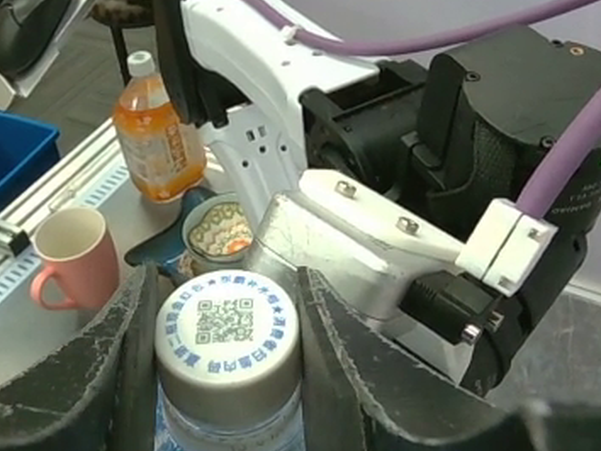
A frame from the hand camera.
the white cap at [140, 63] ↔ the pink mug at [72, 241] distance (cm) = 22.7
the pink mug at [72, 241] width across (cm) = 8.7
